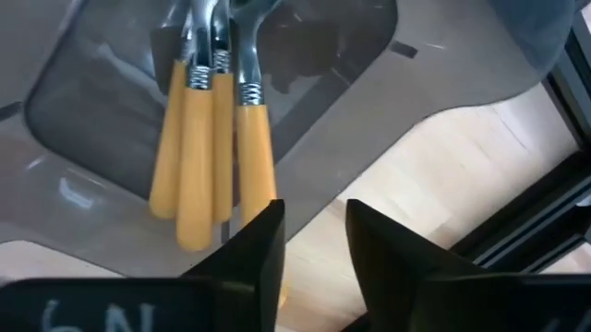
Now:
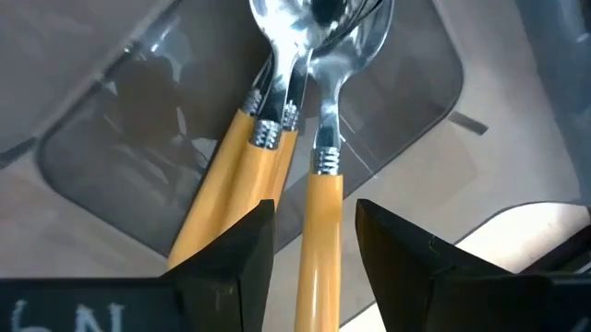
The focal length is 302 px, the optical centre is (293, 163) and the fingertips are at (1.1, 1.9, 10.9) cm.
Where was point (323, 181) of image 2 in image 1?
[249, 110]
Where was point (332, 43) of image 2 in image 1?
out of view
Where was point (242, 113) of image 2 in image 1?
[178, 62]
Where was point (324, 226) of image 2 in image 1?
[254, 149]
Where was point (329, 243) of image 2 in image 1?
[260, 162]
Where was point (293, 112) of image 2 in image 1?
[223, 55]
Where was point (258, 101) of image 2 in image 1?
[188, 49]
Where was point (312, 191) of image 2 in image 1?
[240, 119]
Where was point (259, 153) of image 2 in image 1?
[197, 94]
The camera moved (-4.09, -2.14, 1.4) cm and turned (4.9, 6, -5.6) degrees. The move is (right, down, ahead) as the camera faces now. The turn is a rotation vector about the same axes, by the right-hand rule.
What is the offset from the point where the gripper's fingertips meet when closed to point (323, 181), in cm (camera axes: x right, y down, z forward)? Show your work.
In image 1: (249, 110)
Lens distortion: small
With the camera's turn undone = (249, 110) rotated by (-4.9, -6, 5.6) degrees = (221, 130)
Disparity in x = 221 - 323 = -102 px
Pixels from centre = 221 - 293 = -72 px
Depth = (focal length * move right - pixels from centre * move ahead) / disparity = (302 * (-4.09) - (-72) * 1.4) / (-102) = (-1235.18 - (-100.8)) / (-102) = -1134.38 / (-102) = 11.1 cm
Right of the camera = (x - centre x) * depth / focal length = (323 - 293) * 11.1 / 302 = 1.1 cm
Down from the camera = (y - centre y) * depth / focal length = (181 - 163) * 11.1 / 302 = 0.7 cm
From the fingertips = (right, down, depth) - fingertips = (1.1, 0.7, 11.1) - (1.1, 1.9, 10.9) = (0.0, -1.2, 0.2) cm
If I closed now, would that point be between the fingertips? maybe
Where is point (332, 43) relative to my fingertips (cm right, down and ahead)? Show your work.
In image 1: out of view, so can't triangulate
Depth by eye: about 11.4 cm
Right of the camera = (x - centre x) * depth / focal length = (332 - 293) * 11.4 / 302 = 1.5 cm
Down from the camera = (y - centre y) * depth / focal length = (43 - 163) * 11.4 / 302 = -4.5 cm
From the fingertips = (right, down, depth) - fingertips = (1.5, -4.5, 11.4) - (1.1, 1.9, 10.9) = (0.4, -6.4, 0.5) cm
If I closed now, would that point be between the fingertips? no
